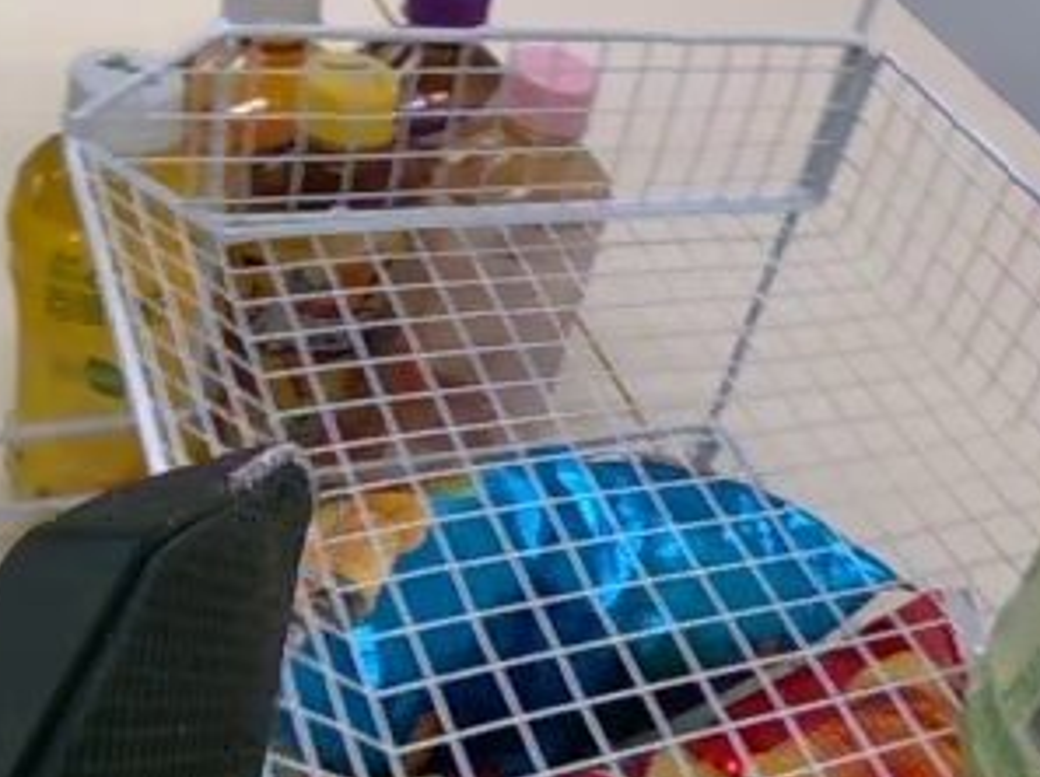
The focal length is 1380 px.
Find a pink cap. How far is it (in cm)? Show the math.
Position in the image: (551, 82)
Opposite edges: (505, 76), (588, 104)
Apparent size = √((588 − 505)² + (104 − 76)²) = 88 px
True size ≈ 2.7 cm
Distance from the camera = focal length × true size / apparent size = 1380 × 2.7 / 88 = 42.3 cm
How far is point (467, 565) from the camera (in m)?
0.33
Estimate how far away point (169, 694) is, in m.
0.07
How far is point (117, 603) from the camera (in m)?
0.07
